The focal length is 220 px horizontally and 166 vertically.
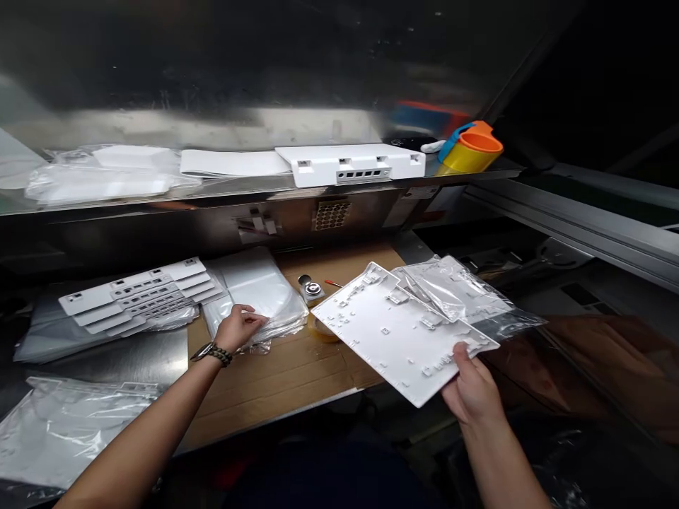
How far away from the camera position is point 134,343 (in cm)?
48.6

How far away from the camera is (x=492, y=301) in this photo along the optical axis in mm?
559

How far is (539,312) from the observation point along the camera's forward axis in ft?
3.45

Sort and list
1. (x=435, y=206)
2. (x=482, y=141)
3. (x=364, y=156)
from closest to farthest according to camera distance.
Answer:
(x=364, y=156)
(x=482, y=141)
(x=435, y=206)

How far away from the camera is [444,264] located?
2.150ft

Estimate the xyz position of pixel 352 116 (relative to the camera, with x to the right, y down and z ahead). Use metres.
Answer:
(0.022, -0.325, 0.398)

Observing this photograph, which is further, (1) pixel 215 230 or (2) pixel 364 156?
(1) pixel 215 230

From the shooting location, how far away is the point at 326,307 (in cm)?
38.1

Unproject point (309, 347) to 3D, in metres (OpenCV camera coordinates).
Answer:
(-0.074, 0.295, 0.526)

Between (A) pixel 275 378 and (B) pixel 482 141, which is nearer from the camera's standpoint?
(B) pixel 482 141

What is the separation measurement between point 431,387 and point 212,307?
0.50 m

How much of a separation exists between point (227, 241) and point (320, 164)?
0.45 metres

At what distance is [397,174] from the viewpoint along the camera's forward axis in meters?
0.38

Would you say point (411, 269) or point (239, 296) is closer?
point (239, 296)

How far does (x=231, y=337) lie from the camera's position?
39.8 cm

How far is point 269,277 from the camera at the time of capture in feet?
1.96

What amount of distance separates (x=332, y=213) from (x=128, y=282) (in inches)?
19.54

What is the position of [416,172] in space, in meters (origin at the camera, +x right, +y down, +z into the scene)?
(0.130, -0.183, 0.384)

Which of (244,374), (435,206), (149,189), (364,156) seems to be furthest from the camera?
(435,206)

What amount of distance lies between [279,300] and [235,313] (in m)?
0.13

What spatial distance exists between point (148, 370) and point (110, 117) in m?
0.62

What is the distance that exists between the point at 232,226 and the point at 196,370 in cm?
47.3

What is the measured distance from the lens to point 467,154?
413 millimetres
